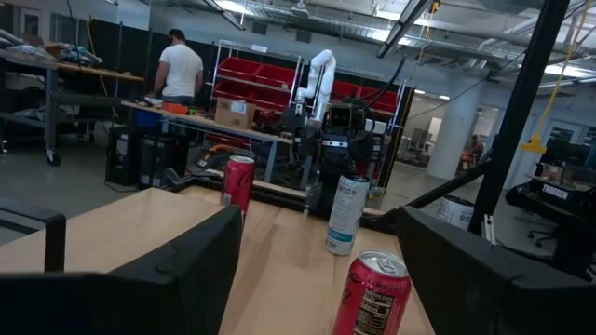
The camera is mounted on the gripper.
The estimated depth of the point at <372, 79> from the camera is 15 feet.
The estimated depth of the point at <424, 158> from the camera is 16 feet.
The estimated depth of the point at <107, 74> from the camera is 11 feet.
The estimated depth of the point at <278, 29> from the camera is 16 feet.
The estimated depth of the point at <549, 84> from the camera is 13 feet.
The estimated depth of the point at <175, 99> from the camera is 11 feet.
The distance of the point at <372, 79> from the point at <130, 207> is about 15 feet.
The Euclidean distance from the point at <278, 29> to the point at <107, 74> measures 8 feet.
